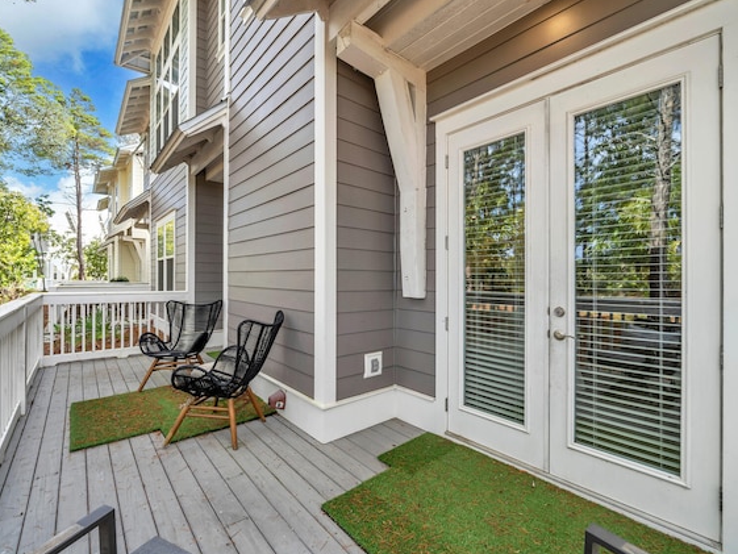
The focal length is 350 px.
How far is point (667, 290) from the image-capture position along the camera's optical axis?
1788 millimetres

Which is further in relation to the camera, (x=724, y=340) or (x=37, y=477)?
(x=37, y=477)

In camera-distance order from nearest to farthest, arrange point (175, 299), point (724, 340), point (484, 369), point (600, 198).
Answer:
point (724, 340)
point (600, 198)
point (484, 369)
point (175, 299)

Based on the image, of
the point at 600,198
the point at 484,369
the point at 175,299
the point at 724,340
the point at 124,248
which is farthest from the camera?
the point at 124,248

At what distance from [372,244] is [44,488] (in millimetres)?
2652

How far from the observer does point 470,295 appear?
2.67m

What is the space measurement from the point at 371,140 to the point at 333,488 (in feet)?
8.59

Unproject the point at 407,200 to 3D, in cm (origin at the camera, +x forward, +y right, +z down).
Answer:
(288, 32, -63)

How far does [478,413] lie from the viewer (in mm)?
2607

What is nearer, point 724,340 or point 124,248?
point 724,340

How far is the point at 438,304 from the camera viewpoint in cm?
284

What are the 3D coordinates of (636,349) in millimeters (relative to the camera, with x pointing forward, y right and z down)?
(1899, 1448, 391)

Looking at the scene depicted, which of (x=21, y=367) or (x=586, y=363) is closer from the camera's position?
(x=586, y=363)

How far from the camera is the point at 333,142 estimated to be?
2.74 m

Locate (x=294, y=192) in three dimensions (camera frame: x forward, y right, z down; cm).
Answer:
(311, -67, -75)

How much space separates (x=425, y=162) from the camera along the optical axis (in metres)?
2.92

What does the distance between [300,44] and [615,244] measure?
9.69 feet

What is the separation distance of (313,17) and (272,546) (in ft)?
11.9

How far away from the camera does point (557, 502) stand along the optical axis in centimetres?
201

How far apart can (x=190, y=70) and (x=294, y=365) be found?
18.4 ft

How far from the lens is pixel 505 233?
2.45 meters

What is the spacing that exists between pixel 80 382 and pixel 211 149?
345 centimetres

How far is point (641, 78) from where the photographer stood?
6.03 feet
